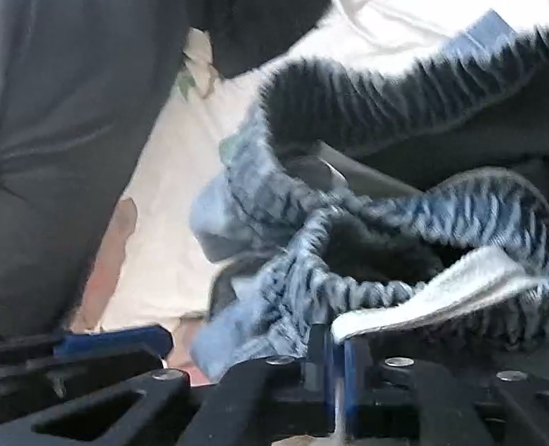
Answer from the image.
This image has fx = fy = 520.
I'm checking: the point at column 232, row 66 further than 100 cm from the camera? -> no
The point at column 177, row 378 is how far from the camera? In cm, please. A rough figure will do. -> around 9 cm
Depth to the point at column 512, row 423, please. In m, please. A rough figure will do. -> around 0.08 m
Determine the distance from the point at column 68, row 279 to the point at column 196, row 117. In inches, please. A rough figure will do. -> around 12 in
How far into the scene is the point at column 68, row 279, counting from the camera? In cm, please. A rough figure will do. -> around 69 cm
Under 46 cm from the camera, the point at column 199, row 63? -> no
